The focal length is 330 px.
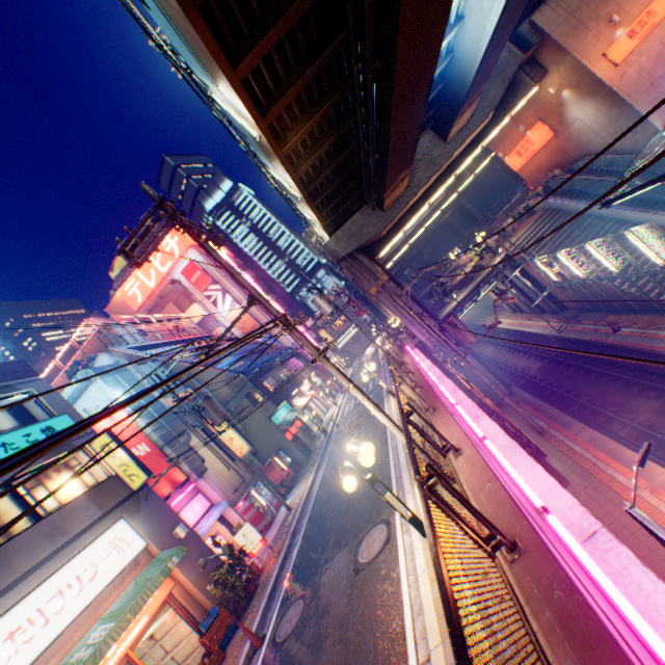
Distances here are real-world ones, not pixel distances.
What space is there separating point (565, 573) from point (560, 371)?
22.0m

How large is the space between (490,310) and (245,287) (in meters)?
38.3

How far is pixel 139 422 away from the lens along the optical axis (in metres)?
17.4

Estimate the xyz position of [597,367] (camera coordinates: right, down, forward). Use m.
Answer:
(14.66, 1.92, 18.36)

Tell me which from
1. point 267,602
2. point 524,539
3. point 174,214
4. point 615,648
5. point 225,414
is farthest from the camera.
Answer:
point 225,414

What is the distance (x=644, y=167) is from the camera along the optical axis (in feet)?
8.83

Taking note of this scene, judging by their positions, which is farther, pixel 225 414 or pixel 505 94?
pixel 505 94

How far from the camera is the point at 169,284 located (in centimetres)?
4519

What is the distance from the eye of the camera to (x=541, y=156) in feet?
87.2

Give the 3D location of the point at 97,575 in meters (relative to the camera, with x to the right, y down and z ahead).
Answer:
(-6.95, 7.16, 9.81)

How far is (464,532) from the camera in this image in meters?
3.65

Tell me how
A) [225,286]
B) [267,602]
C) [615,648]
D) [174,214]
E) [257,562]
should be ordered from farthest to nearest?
[225,286] > [257,562] > [267,602] > [174,214] > [615,648]

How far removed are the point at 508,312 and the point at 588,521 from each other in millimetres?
33645

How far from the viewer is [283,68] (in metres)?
8.11

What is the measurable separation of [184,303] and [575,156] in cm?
4606

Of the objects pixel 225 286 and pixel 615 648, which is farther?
pixel 225 286

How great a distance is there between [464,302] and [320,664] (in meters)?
24.0

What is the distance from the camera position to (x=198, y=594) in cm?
1151

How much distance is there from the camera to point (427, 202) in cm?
2209

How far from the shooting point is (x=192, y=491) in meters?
17.5

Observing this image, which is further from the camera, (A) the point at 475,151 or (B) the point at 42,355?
(B) the point at 42,355

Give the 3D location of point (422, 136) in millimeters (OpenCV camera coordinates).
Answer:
(5525, -12039, 20438)

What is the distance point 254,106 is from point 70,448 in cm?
1290
